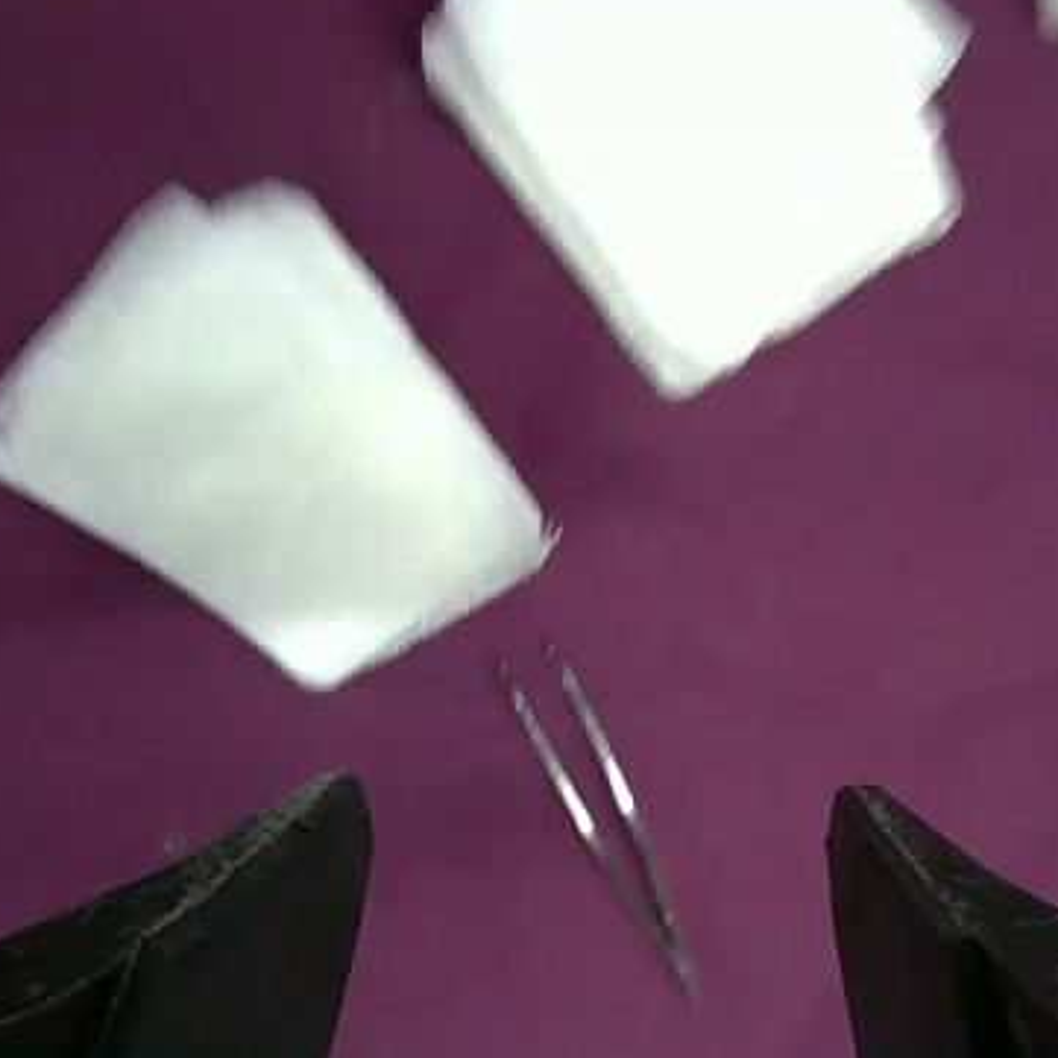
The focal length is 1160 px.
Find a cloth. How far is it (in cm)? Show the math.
Location: (230, 405)
Edge pixels: (87, 285), (482, 603)
Size in the image = sqrt((482 - 87)**2 + (603 - 285)**2) = 507 px
Actual size ~ 7.3 cm
Distance = focal length * actual size / size in the image = 1160 * 7.3 / 507 = 16.7 cm
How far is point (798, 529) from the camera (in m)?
0.21
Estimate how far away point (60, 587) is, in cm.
18.1
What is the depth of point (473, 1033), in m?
0.25
